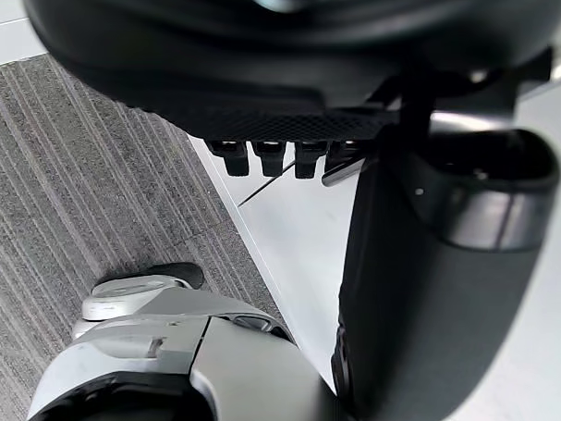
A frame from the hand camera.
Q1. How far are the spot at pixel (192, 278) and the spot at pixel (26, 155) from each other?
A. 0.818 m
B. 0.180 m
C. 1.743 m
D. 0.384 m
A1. D

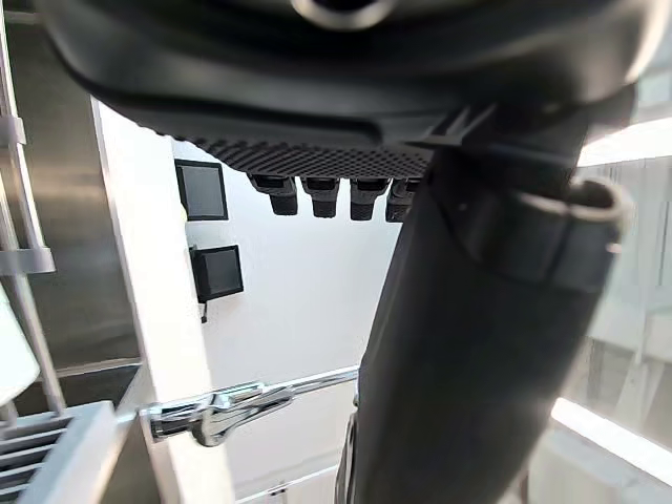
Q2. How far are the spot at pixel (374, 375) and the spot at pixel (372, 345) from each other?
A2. 0.007 m

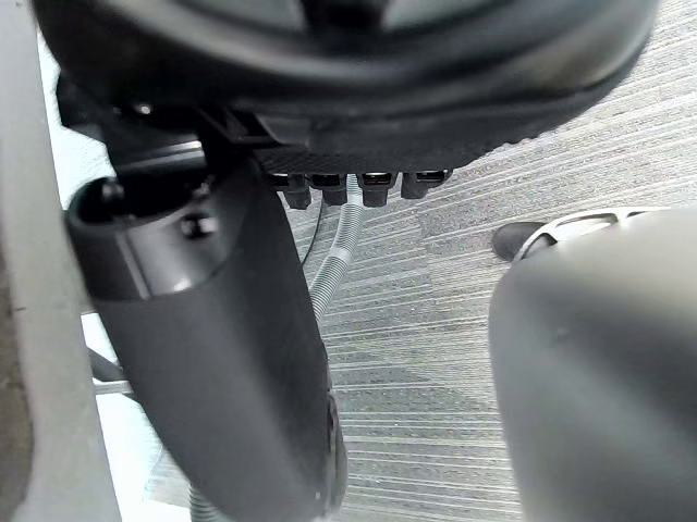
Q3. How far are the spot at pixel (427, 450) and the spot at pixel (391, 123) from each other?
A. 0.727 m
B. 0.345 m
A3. A

